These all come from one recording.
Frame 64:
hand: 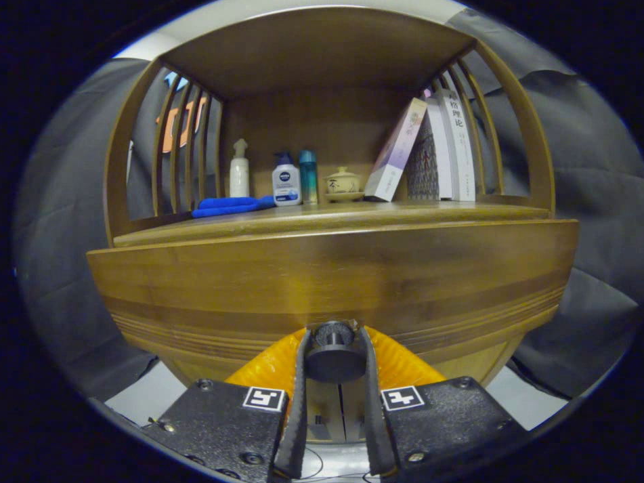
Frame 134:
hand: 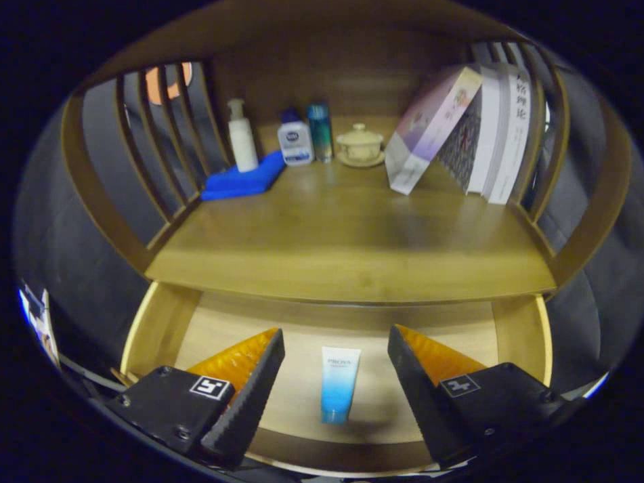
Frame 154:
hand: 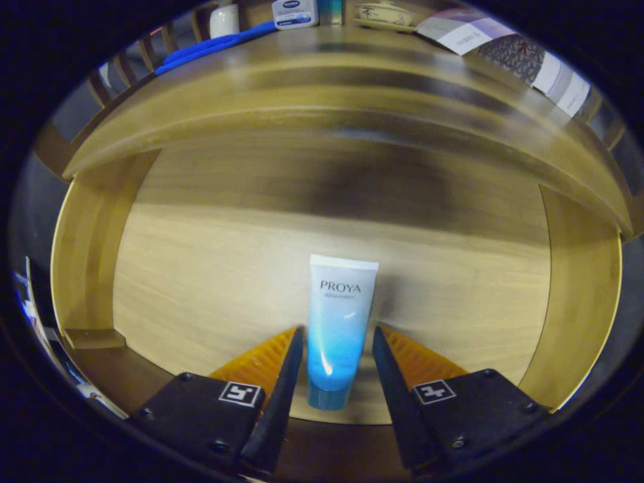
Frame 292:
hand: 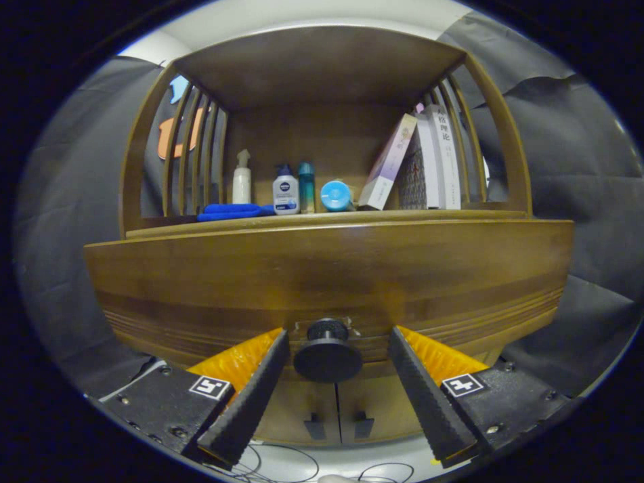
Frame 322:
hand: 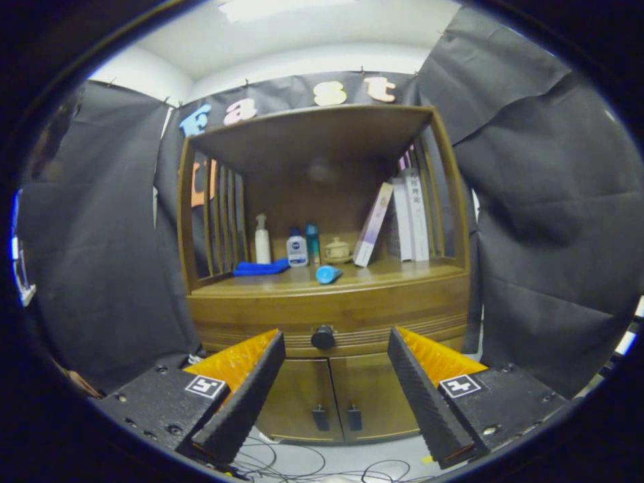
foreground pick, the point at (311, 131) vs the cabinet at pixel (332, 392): The cabinet at pixel (332, 392)
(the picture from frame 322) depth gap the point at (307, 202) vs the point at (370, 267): 19.0 centimeters
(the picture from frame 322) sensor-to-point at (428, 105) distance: 94.4 centimeters
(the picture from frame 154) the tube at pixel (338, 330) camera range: 10.6 centimeters
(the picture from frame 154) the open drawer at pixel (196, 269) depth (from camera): 15.2 centimeters
